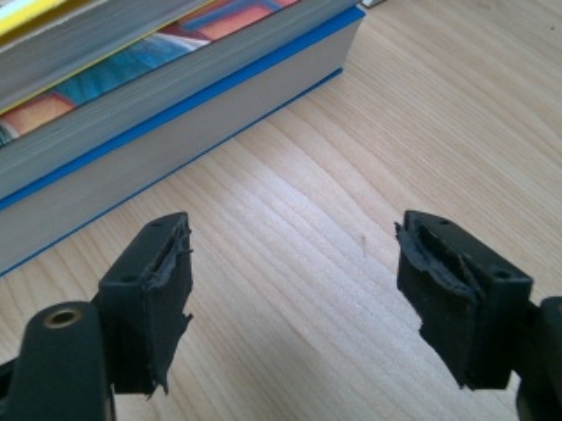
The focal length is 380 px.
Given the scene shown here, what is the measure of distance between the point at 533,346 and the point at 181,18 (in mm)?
134

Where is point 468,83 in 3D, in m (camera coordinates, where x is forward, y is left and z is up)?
(0.217, -0.104, 0.071)

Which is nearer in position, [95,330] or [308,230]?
[95,330]

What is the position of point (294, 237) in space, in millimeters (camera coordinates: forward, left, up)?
(156, -5, -11)

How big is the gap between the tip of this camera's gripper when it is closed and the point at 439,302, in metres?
0.045

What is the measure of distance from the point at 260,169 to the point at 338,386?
0.092 m

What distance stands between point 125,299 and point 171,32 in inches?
3.84

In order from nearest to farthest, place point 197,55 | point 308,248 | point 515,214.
point 197,55 < point 308,248 < point 515,214

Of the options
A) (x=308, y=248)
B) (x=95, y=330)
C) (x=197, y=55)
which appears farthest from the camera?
(x=308, y=248)

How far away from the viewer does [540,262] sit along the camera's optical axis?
0.167 m

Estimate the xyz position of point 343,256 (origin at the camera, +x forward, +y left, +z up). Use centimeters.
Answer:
(15.5, -2.5, -1.9)

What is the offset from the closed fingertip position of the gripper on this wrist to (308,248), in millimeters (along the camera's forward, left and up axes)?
(42, -7, -9)

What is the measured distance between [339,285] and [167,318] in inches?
3.38

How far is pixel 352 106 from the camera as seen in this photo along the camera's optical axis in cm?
19.6

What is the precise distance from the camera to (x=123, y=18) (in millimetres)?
113

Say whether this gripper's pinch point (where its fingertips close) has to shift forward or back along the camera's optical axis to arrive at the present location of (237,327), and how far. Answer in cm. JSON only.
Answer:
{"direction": "forward", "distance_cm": 2.3}

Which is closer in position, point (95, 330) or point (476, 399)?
point (95, 330)

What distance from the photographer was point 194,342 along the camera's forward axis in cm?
13.1

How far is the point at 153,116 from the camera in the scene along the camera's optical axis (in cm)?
13.1

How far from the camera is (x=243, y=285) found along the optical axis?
0.143 meters

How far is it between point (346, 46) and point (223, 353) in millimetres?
151

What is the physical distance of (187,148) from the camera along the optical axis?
0.514ft

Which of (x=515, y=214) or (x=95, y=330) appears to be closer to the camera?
(x=95, y=330)

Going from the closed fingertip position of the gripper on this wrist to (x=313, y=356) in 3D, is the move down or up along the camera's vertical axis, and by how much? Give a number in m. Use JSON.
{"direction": "down", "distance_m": 0.045}

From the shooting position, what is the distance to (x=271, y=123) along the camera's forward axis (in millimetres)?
183

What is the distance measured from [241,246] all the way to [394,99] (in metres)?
0.116

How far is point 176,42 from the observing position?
0.124 m
